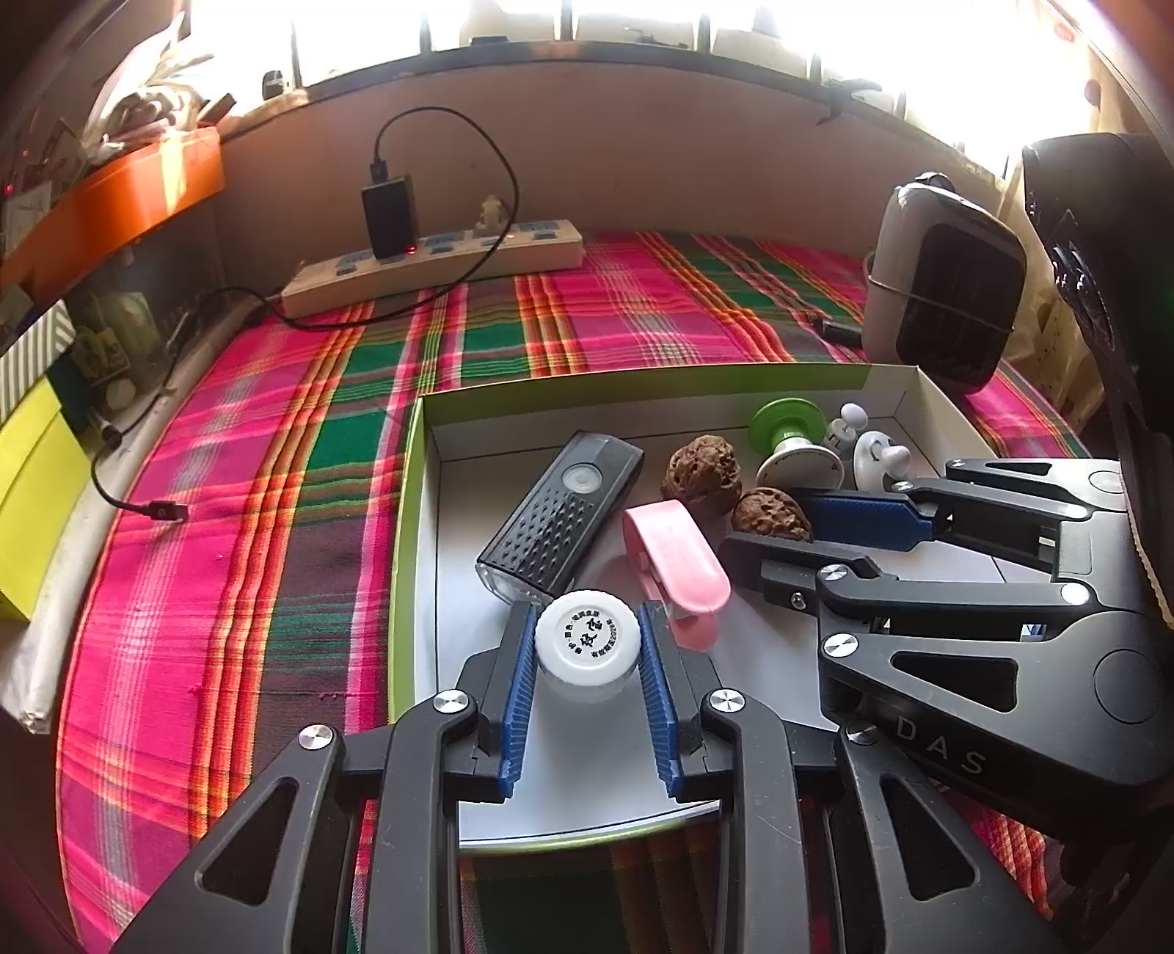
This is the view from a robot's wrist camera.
If the image is turned a quarter turn counterclockwise, does the brown walnut at <771, 514> end up higher or lower than the small white-capped bottle at <588, 646>?
=> higher
Taking horizontal pixel position as a number rising toward the right, does the white-and-black heater at <947, 287> score lower than the black lamp at <566, 514>?
=> no
Suppose the green-and-white spool at <789, 441> and the small white-capped bottle at <588, 646> were aligned directly in front of the lens, one behind the other. Which would hide the other, the green-and-white spool at <789, 441> or the small white-capped bottle at <588, 646>?
=> the small white-capped bottle
From the camera's view, the space between the green-and-white spool at <789, 441> and the small white-capped bottle at <588, 646> lies on which side of the green-and-white spool at <789, 441>, right or left?
=> left
Adding atmospheric haze in post, where far objects fade toward gray, which of the power strip at <441, 265> or the small white-capped bottle at <588, 646> would keep more of its original color?
=> the small white-capped bottle
Viewed from the camera, which direction does the white-and-black heater at <947, 287> move if it trades places with the black lamp at <566, 514>: right or left?
=> left
